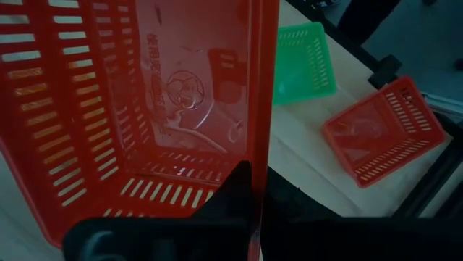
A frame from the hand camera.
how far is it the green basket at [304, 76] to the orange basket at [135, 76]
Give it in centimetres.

About 31.4 cm.

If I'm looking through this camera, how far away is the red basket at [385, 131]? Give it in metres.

It's about 0.401 m away.

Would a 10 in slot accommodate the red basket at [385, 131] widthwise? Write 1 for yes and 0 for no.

1

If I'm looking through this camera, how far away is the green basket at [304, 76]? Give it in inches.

Maybe 16.1 in.

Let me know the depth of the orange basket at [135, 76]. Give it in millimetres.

170 mm.

